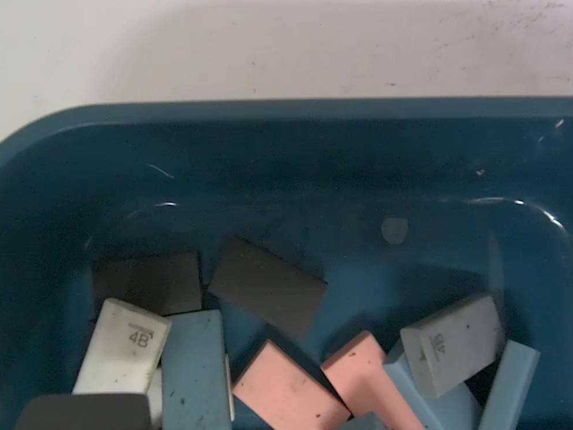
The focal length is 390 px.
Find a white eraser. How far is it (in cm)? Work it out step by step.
Pixel: (123, 349)
Endpoints: (89, 344), (158, 367)
Span in pixels = sqrt((158 - 89)^2 + (367 - 344)^2) = 73 px
Physical span: about 2.6 cm
Depth = focal length * physical span / span in pixels = 390 * 2.6 / 73 = 13.9 cm
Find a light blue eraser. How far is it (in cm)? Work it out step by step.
Pixel: (195, 376)
Endpoints: (162, 377), (229, 374)
Span in pixels = sqrt((229 - 162)^2 + (377 - 374)^2) = 67 px
Physical span: about 2.6 cm
Depth = focal length * physical span / span in pixels = 390 * 2.6 / 67 = 15.1 cm
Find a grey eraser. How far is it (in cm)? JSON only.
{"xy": [450, 343], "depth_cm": 14.8}
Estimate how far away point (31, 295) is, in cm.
13.9
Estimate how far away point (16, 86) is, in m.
0.174
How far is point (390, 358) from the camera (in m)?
0.156
